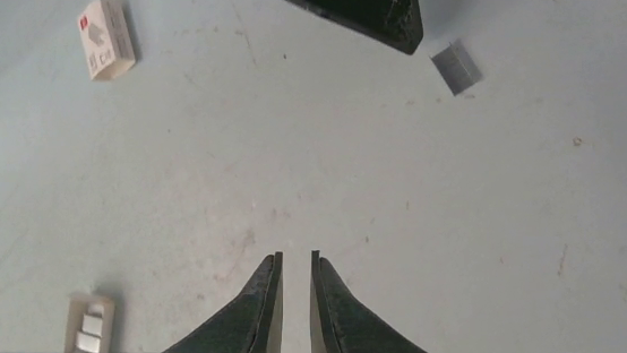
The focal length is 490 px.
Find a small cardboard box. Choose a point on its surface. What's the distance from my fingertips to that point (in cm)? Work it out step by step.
Where the fingertips would meet: at (295, 265), depth ~ 14.9 cm
Small cardboard box: at (101, 23), depth ~ 35.5 cm
Ahead = object depth - fingertip depth = 35.5 - 14.9 = 20.6 cm
Right of the fingertips ~ -14.4 cm
Down from the fingertips ~ -15.3 cm
Distance = sqrt(ahead**2 + right**2 + down**2) = sqrt(20.6**2 + (-14.4)**2 + (-15.3)**2) = 29.4 cm
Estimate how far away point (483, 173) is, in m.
0.25
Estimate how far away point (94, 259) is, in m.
0.36
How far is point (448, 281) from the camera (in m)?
0.26
